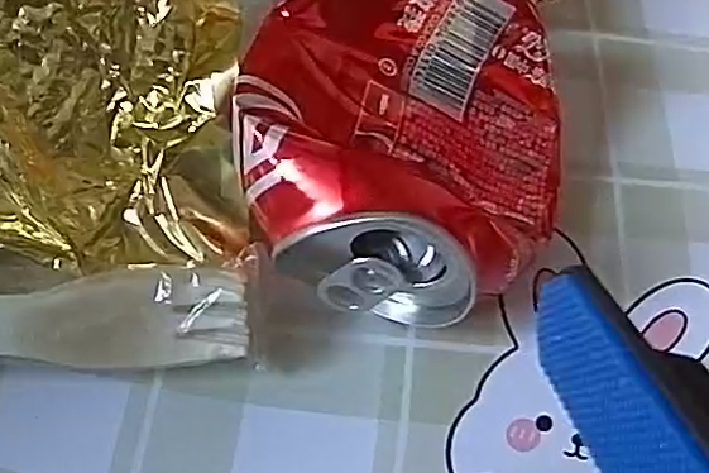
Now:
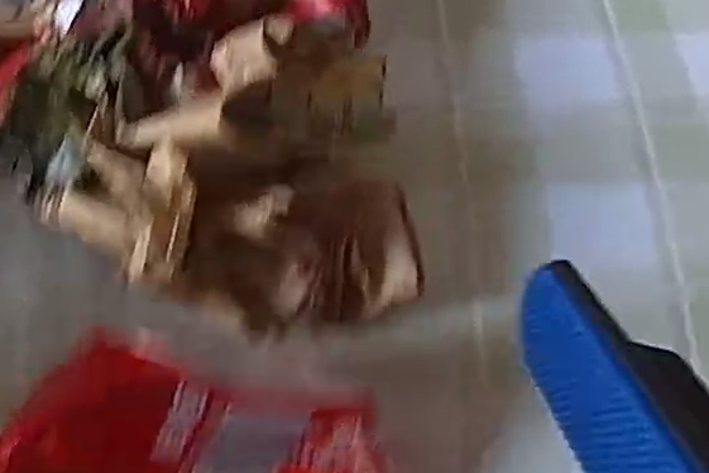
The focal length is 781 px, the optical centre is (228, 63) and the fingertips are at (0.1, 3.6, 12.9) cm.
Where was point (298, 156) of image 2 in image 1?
out of view
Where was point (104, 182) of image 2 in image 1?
out of view
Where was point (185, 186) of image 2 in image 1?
out of view
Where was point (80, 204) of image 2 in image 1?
out of view
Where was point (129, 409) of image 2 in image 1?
out of view
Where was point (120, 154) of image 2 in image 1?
out of view
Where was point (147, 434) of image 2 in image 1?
[397, 6]
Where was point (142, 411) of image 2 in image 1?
out of view
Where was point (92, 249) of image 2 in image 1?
out of view
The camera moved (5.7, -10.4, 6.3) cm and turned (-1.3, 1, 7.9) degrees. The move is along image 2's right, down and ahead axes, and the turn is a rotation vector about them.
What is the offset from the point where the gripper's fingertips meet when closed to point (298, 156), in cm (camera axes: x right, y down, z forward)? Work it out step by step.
In image 1: out of view, so can't triangulate
Depth ≈ 19.6 cm
Right of the camera = (x - centre x) × depth / focal length = (298 - 228) × 19.6 / 781 = 1.8 cm
Down from the camera = (y - centre y) × depth / focal length = (156 - 63) × 19.6 / 781 = 2.3 cm
Offset = (right, down, depth) - fingertips = (1.8, 2.3, 19.6) - (0.1, 3.6, 12.9) = (1.7, -1.3, 6.7) cm
Between the fingers? no
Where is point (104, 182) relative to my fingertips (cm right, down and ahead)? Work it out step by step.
In image 1: out of view, so can't triangulate
Depth ≈ 19.9 cm
Right of the camera = (x - centre x) × depth / focal length = (104 - 228) × 19.9 / 781 = -3.2 cm
Down from the camera = (y - centre y) × depth / focal length = (182 - 63) × 19.9 / 781 = 3.0 cm
Offset = (right, down, depth) - fingertips = (-3.2, 3.0, 19.9) - (0.1, 3.6, 12.9) = (-3.3, -0.6, 7.0) cm
Between the fingers? no
